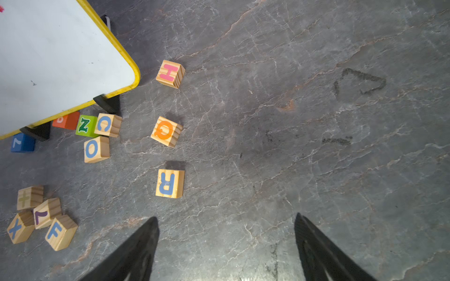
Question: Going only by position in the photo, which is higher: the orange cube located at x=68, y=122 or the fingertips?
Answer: the orange cube located at x=68, y=122

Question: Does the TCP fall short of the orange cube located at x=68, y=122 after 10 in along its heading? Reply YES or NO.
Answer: NO

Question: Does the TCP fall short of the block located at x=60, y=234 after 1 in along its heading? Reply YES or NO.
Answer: YES

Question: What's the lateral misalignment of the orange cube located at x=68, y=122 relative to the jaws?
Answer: 25.3 cm to the left

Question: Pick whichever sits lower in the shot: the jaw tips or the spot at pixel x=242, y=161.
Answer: the jaw tips

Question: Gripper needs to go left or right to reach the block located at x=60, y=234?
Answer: left

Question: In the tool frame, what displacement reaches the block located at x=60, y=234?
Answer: 22.7 cm to the left; 11.9 cm down; 7.2 cm forward

